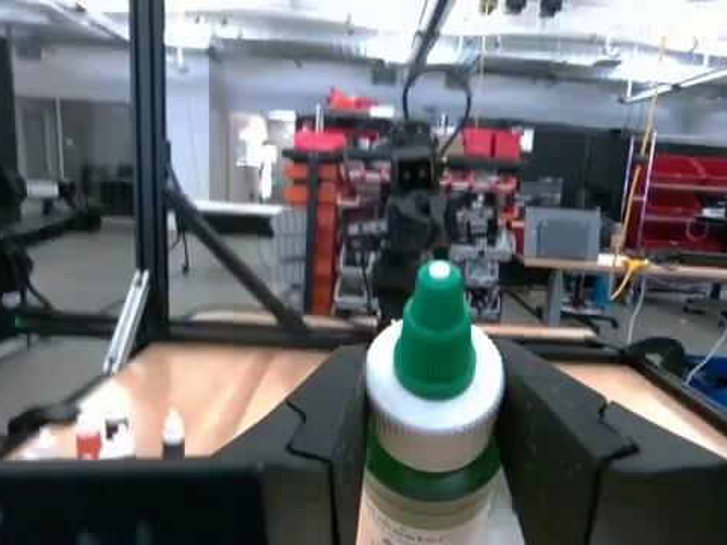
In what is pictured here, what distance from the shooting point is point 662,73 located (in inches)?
178.72

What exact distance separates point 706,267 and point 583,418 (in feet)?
9.125

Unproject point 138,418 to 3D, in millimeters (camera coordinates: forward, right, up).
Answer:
(519, -235, -153)

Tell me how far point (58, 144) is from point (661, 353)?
17.468 ft

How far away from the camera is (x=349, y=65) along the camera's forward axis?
4.907 m

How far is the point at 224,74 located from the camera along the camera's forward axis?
16.138 ft

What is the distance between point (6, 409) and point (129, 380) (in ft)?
6.729

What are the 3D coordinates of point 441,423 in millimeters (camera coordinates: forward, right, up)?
(88, 14, -27)

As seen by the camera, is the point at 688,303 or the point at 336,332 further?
the point at 688,303

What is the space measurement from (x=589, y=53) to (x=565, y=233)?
10.496 ft

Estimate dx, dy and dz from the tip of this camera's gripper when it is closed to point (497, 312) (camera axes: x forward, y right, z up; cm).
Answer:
(224.6, 63.6, -17.6)

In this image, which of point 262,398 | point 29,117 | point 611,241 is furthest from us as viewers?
point 29,117

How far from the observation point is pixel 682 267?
2277 mm

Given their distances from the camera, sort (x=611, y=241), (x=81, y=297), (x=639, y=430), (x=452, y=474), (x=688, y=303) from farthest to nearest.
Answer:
1. (x=688, y=303)
2. (x=81, y=297)
3. (x=611, y=241)
4. (x=452, y=474)
5. (x=639, y=430)

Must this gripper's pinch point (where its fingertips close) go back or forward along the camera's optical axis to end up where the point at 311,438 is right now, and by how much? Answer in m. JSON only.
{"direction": "back", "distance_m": 0.044}

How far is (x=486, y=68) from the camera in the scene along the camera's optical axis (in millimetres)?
4711

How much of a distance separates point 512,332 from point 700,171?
13.678 feet

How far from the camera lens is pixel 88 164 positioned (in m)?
4.751

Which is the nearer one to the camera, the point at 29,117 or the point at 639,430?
the point at 639,430

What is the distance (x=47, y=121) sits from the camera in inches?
182.44

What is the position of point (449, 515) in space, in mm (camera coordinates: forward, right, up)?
(98, 17, -49)

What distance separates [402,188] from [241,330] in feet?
1.116

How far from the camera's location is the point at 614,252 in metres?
2.304

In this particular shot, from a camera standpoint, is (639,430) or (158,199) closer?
(639,430)

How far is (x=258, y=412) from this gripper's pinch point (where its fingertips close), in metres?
0.471

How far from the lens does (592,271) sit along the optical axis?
217.3 cm

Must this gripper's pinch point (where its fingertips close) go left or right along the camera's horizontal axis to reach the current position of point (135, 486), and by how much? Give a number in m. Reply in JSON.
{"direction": "left", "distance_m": 0.031}
